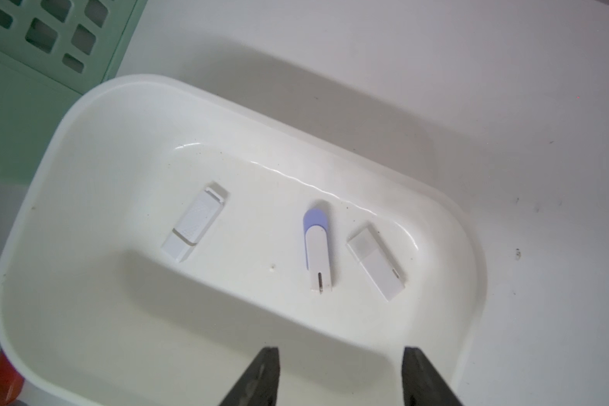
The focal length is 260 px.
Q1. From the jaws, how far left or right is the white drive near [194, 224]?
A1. 0.107 metres to the left

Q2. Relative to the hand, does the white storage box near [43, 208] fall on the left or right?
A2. left

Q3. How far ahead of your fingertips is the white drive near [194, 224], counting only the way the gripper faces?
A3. approximately 0.111 metres

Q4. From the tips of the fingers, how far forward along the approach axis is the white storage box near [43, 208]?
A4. approximately 0.074 metres

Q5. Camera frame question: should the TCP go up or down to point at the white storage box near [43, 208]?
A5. up

